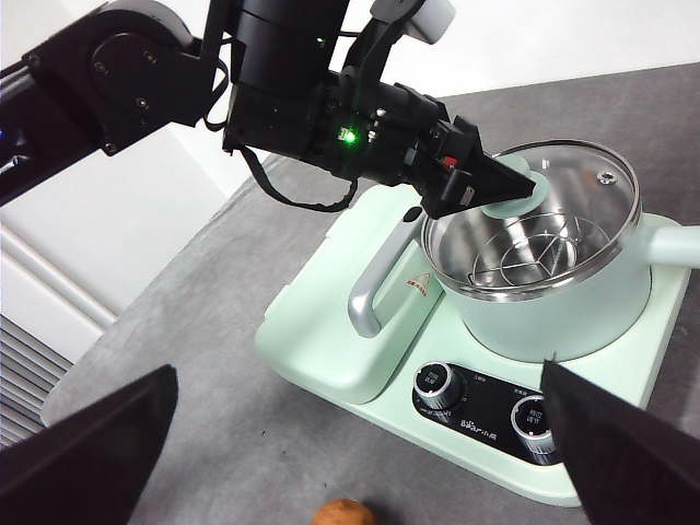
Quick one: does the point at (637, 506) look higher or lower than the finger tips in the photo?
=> In the photo, the point at (637, 506) appears lower than the finger tips.
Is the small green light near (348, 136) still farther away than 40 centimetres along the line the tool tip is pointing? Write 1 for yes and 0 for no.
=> 0
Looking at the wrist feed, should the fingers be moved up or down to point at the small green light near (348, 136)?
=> I'd say up.
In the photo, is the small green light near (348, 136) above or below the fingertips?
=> The small green light near (348, 136) appears above the fingertips in the photo.
